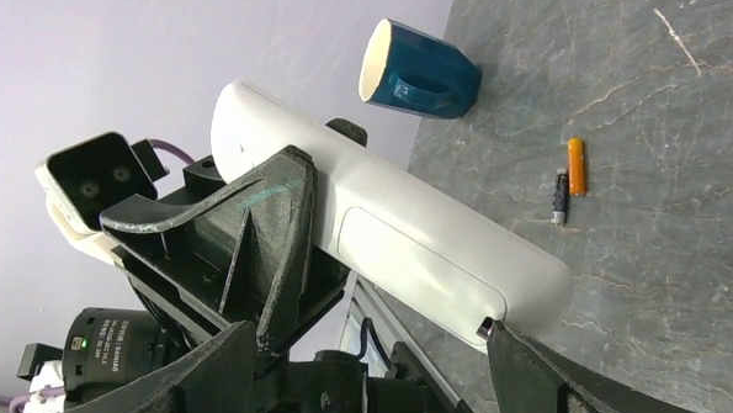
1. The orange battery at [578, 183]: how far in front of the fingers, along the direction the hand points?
186 millimetres.
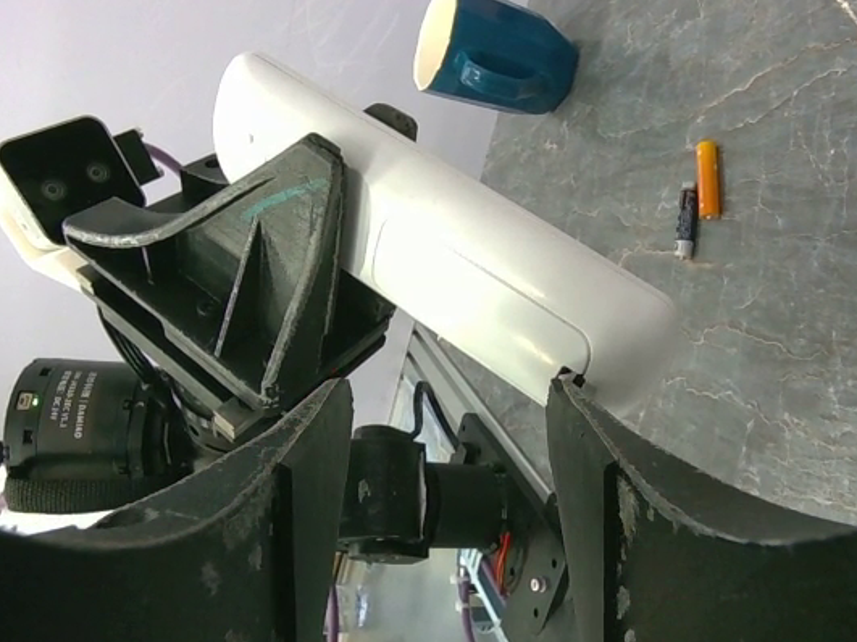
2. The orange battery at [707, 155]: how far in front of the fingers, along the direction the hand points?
199 millimetres.
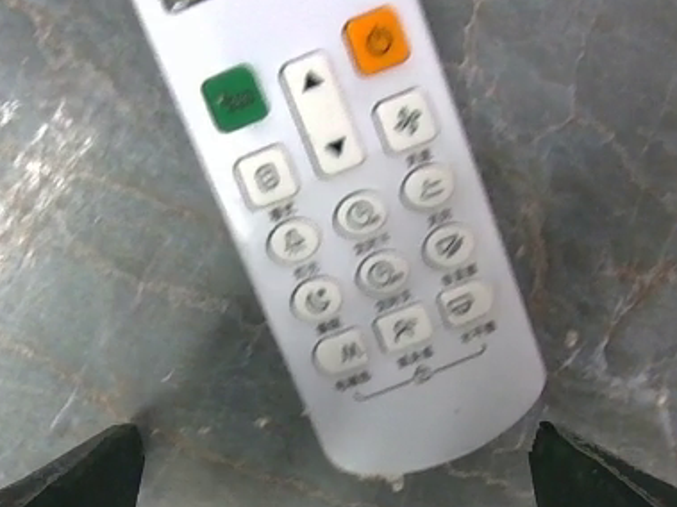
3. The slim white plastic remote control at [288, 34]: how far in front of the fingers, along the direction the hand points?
38 millimetres.
